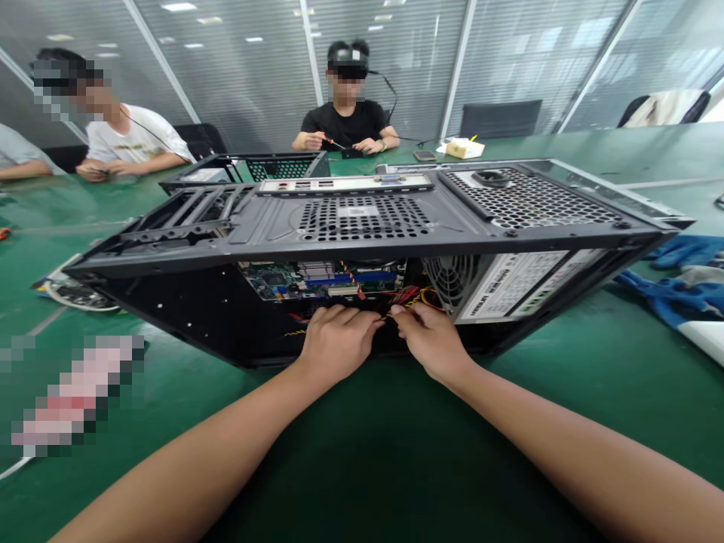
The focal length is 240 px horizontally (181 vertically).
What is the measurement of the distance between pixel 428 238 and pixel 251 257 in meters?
0.10

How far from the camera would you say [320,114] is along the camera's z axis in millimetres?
1252

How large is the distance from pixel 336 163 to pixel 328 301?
1.08m

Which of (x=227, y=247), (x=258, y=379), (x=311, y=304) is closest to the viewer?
(x=227, y=247)

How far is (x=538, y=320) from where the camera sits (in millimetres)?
227

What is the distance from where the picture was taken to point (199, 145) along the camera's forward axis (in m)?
1.65

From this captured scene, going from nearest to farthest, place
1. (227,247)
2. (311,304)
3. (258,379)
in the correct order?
(227,247), (258,379), (311,304)

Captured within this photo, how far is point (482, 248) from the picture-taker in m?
0.14

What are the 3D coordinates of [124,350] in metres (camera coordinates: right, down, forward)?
(-0.364, 0.160, 0.340)

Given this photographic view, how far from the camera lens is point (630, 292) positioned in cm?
43.3

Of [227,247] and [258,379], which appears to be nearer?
[227,247]

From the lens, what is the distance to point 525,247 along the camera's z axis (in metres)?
0.14

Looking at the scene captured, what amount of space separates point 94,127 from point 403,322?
6.319 feet

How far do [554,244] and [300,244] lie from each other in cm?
14.7

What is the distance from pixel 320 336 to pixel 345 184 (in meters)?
0.22

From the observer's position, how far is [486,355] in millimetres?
315

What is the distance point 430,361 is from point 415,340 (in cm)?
3.2

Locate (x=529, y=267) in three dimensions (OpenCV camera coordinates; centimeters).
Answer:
(11.4, -0.3, 16.9)

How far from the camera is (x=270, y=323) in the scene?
378 millimetres

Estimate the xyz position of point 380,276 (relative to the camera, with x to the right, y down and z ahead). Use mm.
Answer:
(28, 11, 370)

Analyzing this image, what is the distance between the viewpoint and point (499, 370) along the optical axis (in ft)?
1.04
